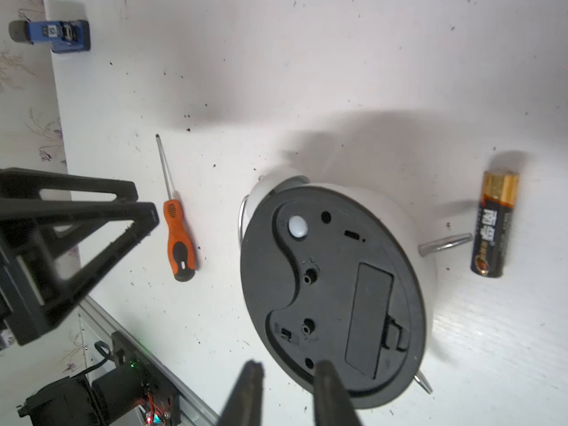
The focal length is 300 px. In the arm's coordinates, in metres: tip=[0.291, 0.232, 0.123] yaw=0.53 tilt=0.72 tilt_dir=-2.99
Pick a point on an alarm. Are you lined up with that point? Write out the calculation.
Alarm: at (334, 292)
Spot straight below the gripper: (373, 290)
Gap right in the image ~ -0.022 m
Gap up in the image ~ -0.008 m
Image right, in the arm's axes = (cos(yaw), sin(yaw)) = (cos(0.53), sin(0.53)) = (0.863, 0.506)
Image up, in the arm's axes = (-sin(yaw), cos(yaw)) = (-0.506, 0.863)
Move = gap right * image right + gap up * image up = -0.022 * (0.863, 0.506) + (-0.008) * (-0.506, 0.863) = (-0.015, -0.018) m
Target = tip + move = (0.291, 0.232) + (-0.015, -0.018) = (0.276, 0.214) m
Length of the move = sqrt((-0.015)**2 + (-0.018)**2) = 0.023 m
Lined up (within 0.02 m)? 0.023 >= 0.02, so no
